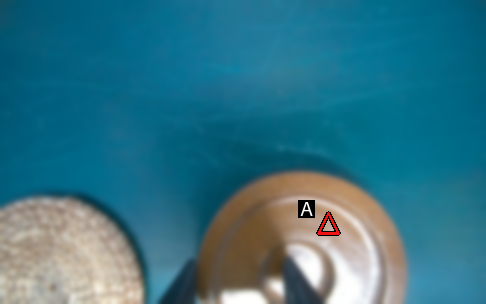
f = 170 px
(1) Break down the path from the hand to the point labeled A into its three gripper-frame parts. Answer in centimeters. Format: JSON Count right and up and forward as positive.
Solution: {"right_cm": 4.5, "up_cm": 2.6, "forward_cm": 0.2}
